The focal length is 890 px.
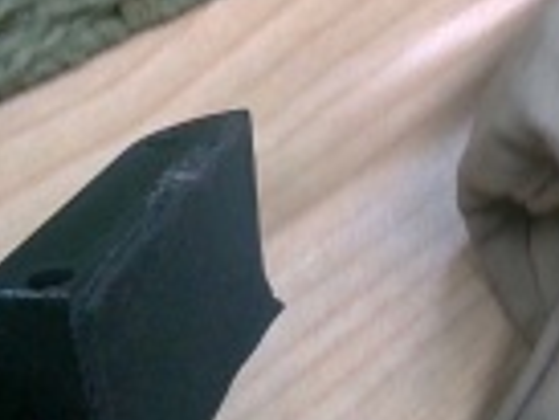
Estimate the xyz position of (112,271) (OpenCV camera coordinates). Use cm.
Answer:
(-1.2, 0.5, 7.3)

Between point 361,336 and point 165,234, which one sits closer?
point 165,234

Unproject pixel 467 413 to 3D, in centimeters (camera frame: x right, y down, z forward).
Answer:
(2.7, 2.9, 12.6)

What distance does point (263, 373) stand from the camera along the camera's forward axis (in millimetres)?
131

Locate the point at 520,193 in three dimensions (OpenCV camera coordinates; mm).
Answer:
(34, -2, 124)

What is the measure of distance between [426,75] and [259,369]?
5.7 cm

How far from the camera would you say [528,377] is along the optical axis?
118 millimetres

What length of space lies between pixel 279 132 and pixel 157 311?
0.072 m

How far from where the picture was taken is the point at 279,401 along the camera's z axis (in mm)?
129

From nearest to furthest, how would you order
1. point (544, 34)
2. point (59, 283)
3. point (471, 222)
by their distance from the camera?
point (59, 283), point (544, 34), point (471, 222)

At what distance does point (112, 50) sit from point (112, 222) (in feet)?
0.278

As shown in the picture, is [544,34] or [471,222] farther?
[471,222]

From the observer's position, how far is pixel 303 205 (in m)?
0.143

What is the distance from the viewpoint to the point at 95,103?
15.4cm

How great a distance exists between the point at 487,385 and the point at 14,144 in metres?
0.082

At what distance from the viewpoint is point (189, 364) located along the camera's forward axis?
0.087 metres

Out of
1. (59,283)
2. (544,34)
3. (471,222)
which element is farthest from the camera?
(471,222)

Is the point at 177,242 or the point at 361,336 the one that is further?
the point at 361,336

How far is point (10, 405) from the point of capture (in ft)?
0.244

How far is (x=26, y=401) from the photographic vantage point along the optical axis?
0.074 meters

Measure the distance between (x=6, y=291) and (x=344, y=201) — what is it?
77mm

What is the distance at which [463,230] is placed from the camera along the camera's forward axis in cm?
13.9

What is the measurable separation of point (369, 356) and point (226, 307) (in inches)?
1.67
